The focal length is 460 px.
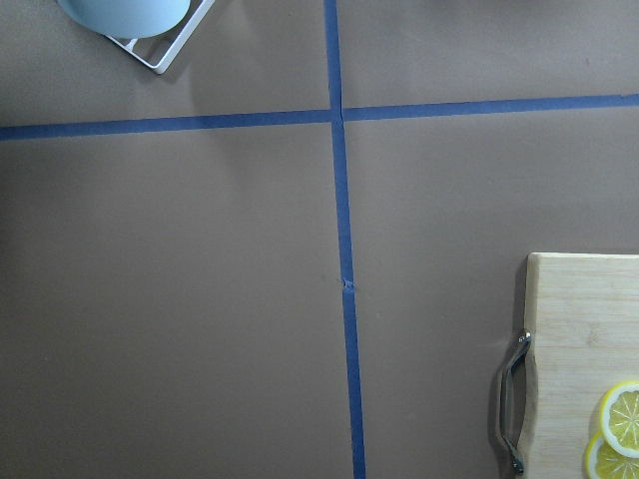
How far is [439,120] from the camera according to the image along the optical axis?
1.230 ft

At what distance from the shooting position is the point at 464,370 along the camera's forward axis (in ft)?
1.262

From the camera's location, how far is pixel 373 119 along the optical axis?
1.220ft

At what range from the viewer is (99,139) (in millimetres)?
361

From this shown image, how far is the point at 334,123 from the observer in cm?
37.0

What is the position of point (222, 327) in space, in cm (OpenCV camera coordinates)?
(-7.8, 6.9, 37.2)

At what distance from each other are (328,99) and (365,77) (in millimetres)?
34

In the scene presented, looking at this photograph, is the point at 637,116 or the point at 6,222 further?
the point at 637,116

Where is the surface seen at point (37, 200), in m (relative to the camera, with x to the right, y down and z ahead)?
(-0.219, -0.033, 0.360)

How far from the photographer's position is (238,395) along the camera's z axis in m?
0.376

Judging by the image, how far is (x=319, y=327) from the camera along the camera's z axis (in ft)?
1.236

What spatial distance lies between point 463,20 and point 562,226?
7.32 inches

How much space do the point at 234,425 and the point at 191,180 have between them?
201 millimetres

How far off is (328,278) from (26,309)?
0.783 feet

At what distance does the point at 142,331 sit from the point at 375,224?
0.205 meters

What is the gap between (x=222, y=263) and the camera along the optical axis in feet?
1.214

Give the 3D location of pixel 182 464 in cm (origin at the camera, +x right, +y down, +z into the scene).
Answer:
(-11.1, 18.0, 37.5)

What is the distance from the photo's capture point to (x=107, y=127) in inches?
14.19

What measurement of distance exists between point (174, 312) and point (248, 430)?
11.3cm
